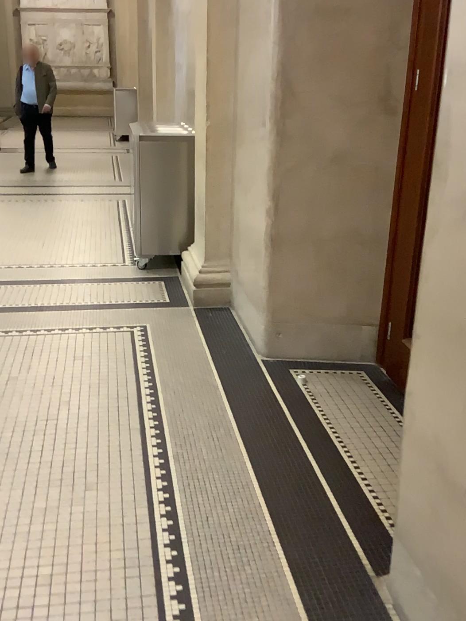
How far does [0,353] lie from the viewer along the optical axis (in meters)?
3.77

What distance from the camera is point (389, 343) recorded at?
3.59 meters

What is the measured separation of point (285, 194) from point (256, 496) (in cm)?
156

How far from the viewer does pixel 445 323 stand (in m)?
1.70

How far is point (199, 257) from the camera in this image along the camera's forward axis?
474cm

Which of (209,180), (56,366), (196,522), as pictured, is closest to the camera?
(196,522)

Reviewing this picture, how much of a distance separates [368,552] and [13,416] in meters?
1.65

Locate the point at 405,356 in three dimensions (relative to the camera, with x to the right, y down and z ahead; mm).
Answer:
(849, 229, 3502)

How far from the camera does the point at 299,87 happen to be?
335 cm

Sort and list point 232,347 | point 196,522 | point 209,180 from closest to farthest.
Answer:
point 196,522 < point 232,347 < point 209,180

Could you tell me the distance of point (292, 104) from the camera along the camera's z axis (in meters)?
3.36

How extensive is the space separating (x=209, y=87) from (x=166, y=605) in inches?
131

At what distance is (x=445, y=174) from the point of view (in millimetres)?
1667

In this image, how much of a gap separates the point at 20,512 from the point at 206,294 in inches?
97.0

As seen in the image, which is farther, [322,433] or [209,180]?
[209,180]

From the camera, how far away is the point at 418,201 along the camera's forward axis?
3130 millimetres

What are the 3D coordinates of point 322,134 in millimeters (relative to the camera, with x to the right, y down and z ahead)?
(429, -846, 3413)

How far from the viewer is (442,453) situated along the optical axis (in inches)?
68.4

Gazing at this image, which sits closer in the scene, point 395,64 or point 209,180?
point 395,64

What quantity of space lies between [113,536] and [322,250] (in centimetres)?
186

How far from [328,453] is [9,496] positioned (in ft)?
4.14

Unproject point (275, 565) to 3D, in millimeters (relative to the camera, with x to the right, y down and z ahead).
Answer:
(136, 809, 2234)
